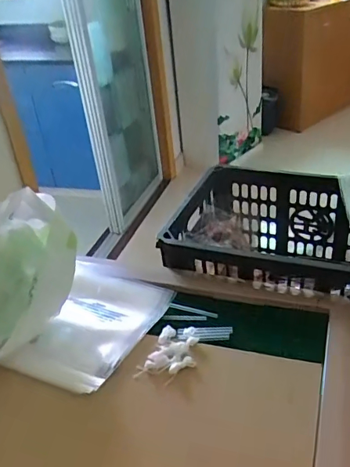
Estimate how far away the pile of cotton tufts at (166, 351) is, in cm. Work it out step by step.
Opposite edges: (133, 376), (196, 329)
True span: about 10.7 cm
Apparent span = sqrt((196 - 133)^2 + (376 - 329)^2) = 79 px
Focal length: about 460 px
Distance from the camera = focal length * true span / apparent span = 460 * 10.7 / 79 = 62.3 cm
